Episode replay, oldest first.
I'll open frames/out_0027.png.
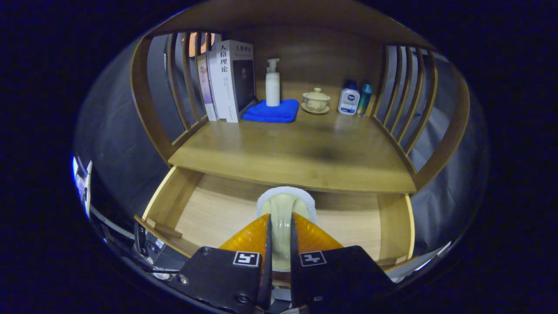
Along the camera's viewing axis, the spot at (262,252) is 71 millimeters out.
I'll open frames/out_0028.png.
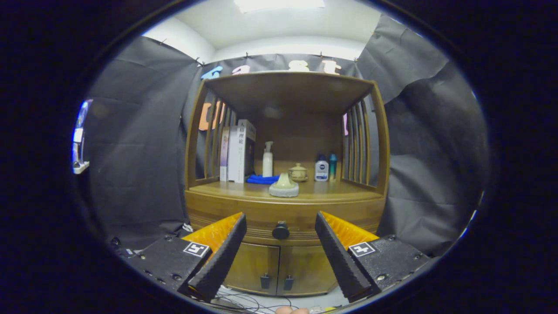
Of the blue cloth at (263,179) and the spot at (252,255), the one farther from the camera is the blue cloth at (263,179).
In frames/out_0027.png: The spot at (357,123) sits 371 millimeters from the camera.
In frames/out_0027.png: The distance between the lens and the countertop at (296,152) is 257 millimeters.
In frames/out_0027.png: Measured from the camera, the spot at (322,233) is 93 millimeters away.
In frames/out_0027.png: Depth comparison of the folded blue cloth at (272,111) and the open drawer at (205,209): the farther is the folded blue cloth.
